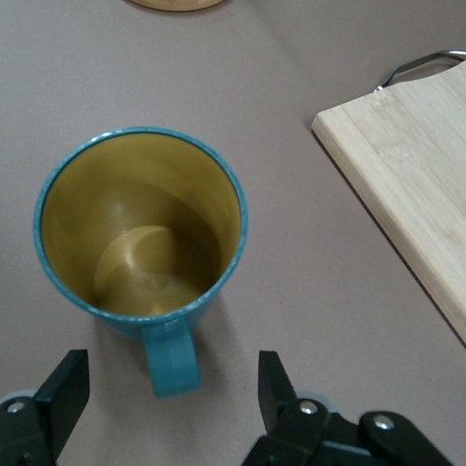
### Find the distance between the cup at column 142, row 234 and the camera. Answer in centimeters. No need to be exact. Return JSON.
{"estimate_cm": 23}

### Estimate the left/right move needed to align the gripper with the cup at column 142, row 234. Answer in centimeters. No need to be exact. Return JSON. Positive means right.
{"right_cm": -2}

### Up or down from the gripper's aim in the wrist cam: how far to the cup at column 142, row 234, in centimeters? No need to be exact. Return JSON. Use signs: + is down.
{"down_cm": -6}

